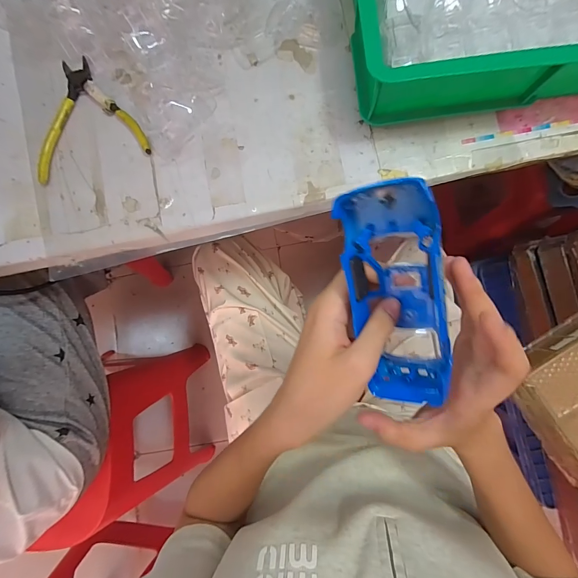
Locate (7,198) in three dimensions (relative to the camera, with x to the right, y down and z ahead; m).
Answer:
(-0.339, -0.109, 0.389)

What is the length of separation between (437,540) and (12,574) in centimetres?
151.0

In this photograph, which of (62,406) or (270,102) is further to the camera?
(62,406)

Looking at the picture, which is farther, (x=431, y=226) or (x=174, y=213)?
(x=174, y=213)

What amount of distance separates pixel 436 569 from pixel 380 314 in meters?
0.19

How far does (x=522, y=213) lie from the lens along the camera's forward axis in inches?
27.01

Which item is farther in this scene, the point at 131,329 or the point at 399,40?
the point at 131,329

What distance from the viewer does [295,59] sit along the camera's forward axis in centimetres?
37.5

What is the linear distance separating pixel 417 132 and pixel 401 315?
0.809ft

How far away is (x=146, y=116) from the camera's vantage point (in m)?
0.37

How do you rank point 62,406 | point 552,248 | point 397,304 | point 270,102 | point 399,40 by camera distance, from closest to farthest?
point 397,304
point 399,40
point 270,102
point 62,406
point 552,248

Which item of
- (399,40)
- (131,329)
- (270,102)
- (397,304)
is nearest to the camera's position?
(397,304)

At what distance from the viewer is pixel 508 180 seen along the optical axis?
0.70m

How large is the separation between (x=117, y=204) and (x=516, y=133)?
44.9 cm

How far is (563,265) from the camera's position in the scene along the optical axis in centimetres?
57.7

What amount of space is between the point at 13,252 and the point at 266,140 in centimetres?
32.4

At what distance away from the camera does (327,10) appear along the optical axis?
0.38m

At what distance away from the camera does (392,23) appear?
1.056ft

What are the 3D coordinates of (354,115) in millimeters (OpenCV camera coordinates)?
(73, -194, 360)

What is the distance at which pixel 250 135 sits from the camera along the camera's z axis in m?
0.37

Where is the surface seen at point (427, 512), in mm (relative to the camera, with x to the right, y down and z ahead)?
(140, 225, 326)

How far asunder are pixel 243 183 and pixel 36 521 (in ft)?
1.75

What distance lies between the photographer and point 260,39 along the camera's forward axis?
377 millimetres
